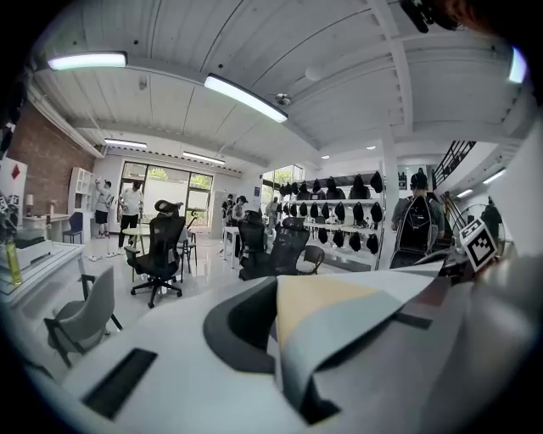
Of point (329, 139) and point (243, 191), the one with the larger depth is point (243, 191).
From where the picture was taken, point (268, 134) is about 250 centimeters away.
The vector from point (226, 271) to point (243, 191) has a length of 342 centimeters.
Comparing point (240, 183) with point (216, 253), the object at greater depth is point (240, 183).
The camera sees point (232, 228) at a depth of 266 centimeters.
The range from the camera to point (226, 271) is 215 centimeters.
